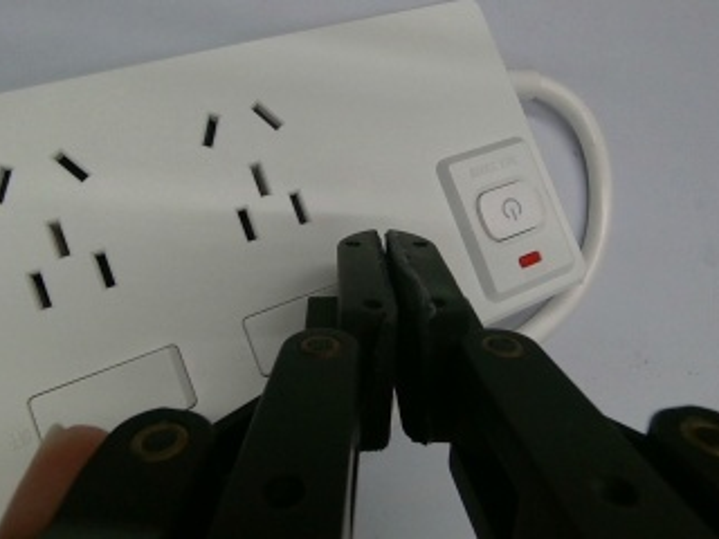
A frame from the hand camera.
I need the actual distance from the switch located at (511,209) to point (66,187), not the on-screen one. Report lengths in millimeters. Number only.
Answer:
104
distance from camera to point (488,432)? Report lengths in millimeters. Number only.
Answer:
65
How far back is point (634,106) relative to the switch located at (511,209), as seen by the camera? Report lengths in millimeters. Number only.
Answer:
51
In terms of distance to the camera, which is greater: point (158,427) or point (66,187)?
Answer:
point (66,187)
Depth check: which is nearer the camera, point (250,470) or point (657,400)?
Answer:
point (250,470)
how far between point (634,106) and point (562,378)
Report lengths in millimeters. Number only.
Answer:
149
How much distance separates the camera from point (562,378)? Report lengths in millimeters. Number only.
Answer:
67
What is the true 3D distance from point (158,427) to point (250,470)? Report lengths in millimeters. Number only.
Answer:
16
